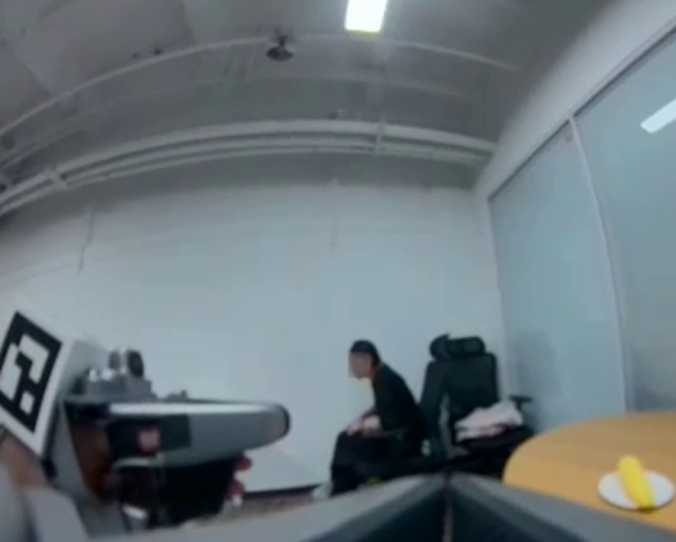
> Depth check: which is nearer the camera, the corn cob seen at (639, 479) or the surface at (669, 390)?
The corn cob seen at (639, 479).
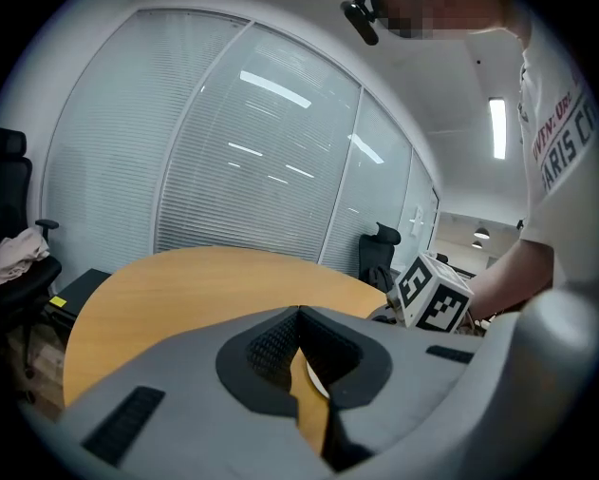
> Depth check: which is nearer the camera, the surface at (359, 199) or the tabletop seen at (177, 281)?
The tabletop seen at (177, 281).
